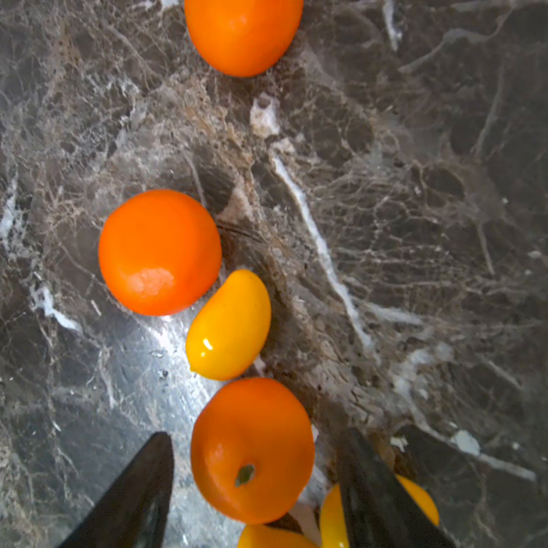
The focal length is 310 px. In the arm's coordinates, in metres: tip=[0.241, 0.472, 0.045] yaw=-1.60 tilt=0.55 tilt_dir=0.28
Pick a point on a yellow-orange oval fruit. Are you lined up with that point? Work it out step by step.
Yellow-orange oval fruit: pixel (227, 335)
Going straight down, the gripper lands at: (253, 446)
Error right in the image ≈ -0.010 m
Error up in the image ≈ 0.031 m
Image right, in the arm's axes = (cos(yaw), sin(yaw)) = (cos(-1.60), sin(-1.60)) = (-0.029, -1.000)
Image up, in the arm's axes = (-sin(yaw), cos(yaw)) = (1.000, -0.029)
Move = error right × image right + error up × image up = -0.010 × (-0.029, -1.000) + 0.031 × (1.000, -0.029) = (0.031, 0.009) m
Target = tip + move = (0.241, 0.472) + (0.031, 0.009) = (0.272, 0.481) m
Length of the move = √(0.031² + 0.009²) = 0.032 m
Lined up (within 0.02 m)? 0.032 ≥ 0.02, so no
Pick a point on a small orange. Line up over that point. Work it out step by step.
Small orange: pixel (160, 254)
Going straight down, the gripper lands at: (253, 446)
Error right in the image ≈ -0.030 m
Error up in the image ≈ 0.056 m
Image right, in the arm's axes = (cos(yaw), sin(yaw)) = (cos(-1.60), sin(-1.60)) = (-0.029, -1.000)
Image up, in the arm's axes = (-sin(yaw), cos(yaw)) = (1.000, -0.029)
Move = error right × image right + error up × image up = -0.030 × (-0.029, -1.000) + 0.056 × (1.000, -0.029) = (0.057, 0.028) m
Target = tip + move = (0.241, 0.472) + (0.057, 0.028) = (0.298, 0.500) m
Length of the move = √(0.057² + 0.028²) = 0.064 m
Lined up before moving (within 0.02 m)? 0.064 ≥ 0.02, so no
